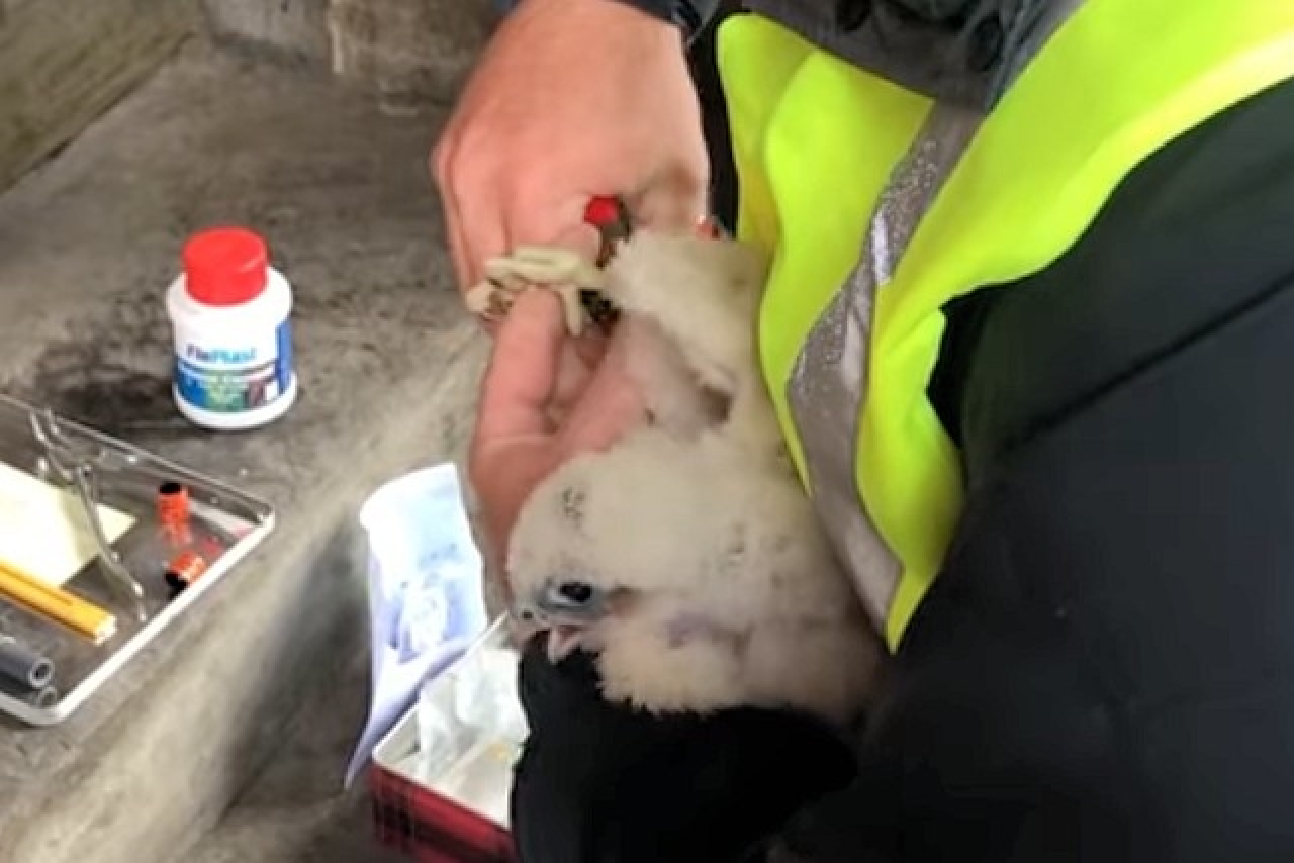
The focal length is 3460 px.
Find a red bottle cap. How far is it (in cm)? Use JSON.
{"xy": [225, 265], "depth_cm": 174.2}
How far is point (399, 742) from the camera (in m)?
1.79
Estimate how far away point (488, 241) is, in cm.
127.6
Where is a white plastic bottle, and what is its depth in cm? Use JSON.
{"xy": [231, 332], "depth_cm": 175.6}
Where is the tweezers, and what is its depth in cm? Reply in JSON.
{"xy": [83, 484], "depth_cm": 175.2}
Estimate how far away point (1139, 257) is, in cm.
95.0
